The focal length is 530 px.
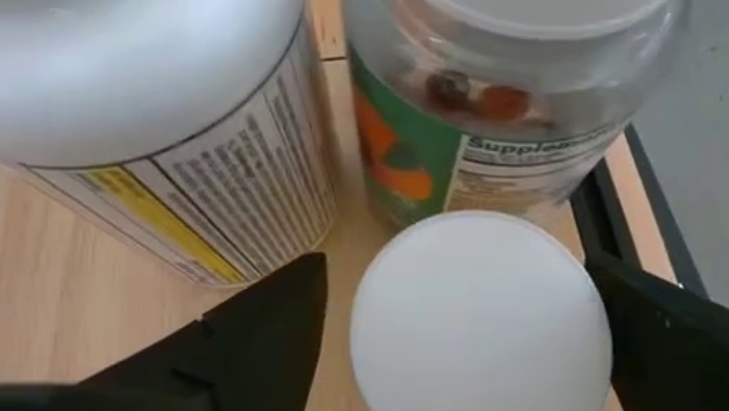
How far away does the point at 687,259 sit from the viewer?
0.987 metres

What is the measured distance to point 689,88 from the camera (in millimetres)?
1121

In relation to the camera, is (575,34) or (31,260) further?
(31,260)

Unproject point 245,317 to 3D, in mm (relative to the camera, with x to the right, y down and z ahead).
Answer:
(-17, 16, 77)

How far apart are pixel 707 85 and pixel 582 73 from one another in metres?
1.314

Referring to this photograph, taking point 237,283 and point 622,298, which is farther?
point 237,283

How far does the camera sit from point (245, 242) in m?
0.126

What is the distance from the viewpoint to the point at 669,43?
0.081 m

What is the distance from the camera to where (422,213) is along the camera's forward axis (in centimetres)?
12.4

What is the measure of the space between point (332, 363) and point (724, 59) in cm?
136.5

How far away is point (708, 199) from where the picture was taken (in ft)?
3.369

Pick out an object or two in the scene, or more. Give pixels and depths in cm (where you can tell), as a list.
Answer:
- clear white-capped bottle (521, 65)
- large white bottle (140, 80): 7.4 cm
- small white-capped bottle (483, 333): 8.8 cm

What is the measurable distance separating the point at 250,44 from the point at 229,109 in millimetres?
11

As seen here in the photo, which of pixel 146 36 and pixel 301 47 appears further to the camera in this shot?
pixel 301 47

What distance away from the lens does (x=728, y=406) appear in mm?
62

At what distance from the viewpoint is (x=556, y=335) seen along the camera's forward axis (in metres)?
0.087

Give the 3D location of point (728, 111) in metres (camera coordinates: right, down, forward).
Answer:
(0.814, -0.209, 1.095)

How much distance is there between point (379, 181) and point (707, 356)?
79 millimetres
